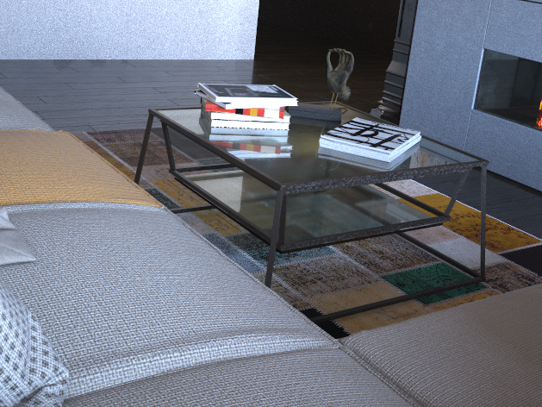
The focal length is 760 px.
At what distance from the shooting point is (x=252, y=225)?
2.10m

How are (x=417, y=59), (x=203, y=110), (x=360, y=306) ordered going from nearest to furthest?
(x=360, y=306), (x=203, y=110), (x=417, y=59)

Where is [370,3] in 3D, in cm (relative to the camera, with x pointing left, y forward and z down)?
(-93, 698, -185)

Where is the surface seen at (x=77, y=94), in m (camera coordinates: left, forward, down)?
(1.07, 4.27, -0.60)

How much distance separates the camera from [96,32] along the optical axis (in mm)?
5223

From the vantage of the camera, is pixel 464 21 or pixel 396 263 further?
pixel 464 21

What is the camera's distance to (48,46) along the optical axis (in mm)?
5080

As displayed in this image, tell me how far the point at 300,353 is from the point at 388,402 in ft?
0.54

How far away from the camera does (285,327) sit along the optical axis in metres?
1.27

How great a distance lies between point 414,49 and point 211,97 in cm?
193

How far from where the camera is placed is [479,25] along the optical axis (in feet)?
11.7

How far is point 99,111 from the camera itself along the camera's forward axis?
3.97 m

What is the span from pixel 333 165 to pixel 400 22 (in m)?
2.43

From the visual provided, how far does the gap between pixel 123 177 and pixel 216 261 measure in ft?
1.85

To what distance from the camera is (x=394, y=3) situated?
6.72 metres

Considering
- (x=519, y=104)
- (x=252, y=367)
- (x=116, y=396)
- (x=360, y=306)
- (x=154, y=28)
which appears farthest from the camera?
(x=154, y=28)

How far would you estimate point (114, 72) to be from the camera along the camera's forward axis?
16.2 feet

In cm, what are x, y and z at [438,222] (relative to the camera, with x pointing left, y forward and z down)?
(-51, 230, 6)

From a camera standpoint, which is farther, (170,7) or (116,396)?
(170,7)

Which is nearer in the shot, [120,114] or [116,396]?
[116,396]

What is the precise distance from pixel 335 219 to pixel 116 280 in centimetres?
110

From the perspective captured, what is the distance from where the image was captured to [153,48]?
5487mm

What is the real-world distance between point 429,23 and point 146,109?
5.09 feet
